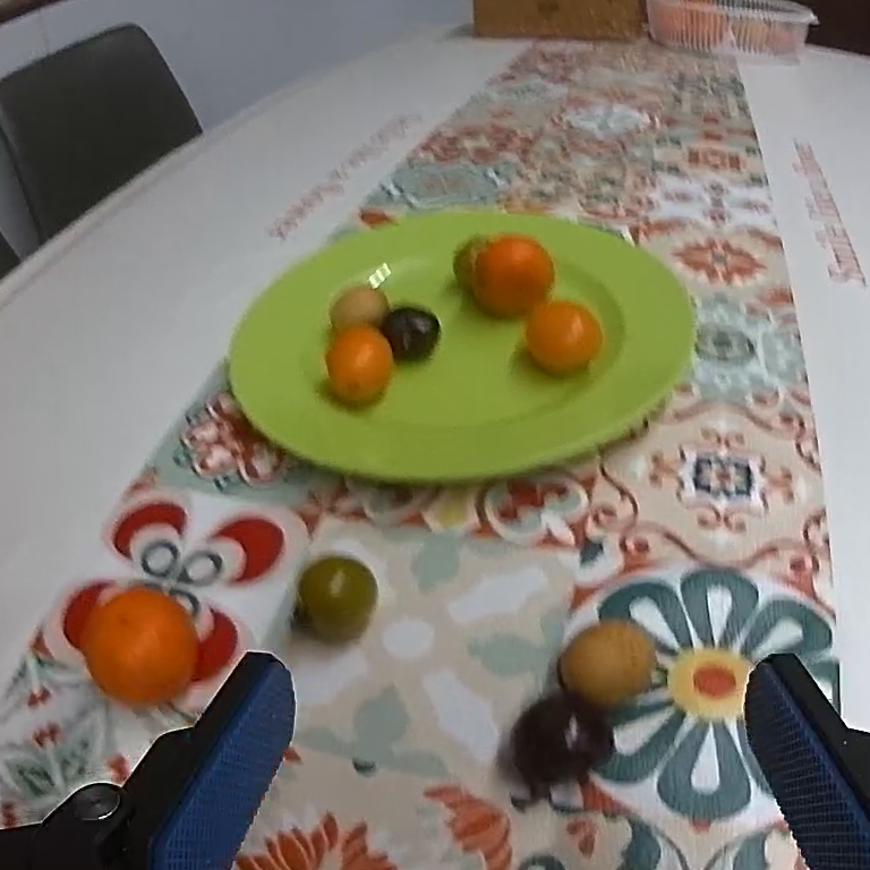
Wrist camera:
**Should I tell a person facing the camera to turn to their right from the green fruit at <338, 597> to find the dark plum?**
No

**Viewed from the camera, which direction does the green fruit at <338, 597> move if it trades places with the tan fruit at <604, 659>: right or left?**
Right

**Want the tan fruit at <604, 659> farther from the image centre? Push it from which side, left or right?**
Left

